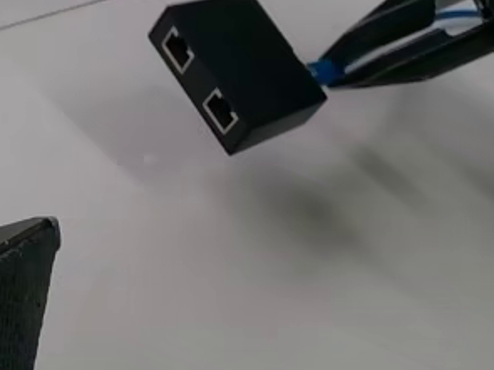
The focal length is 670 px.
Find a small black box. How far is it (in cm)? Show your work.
Pixel: (236, 67)
Edge pixels: (193, 2), (282, 132)
Size in pixels = sqrt((282 - 193)**2 + (132 - 2)**2) = 158 px
Physical size ~ 5.5 cm
Depth = focal length * physical size / size in pixels = 670 * 5.5 / 158 = 23.3 cm
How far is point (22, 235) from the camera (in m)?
0.088
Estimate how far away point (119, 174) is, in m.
0.237
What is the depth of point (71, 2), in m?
0.300
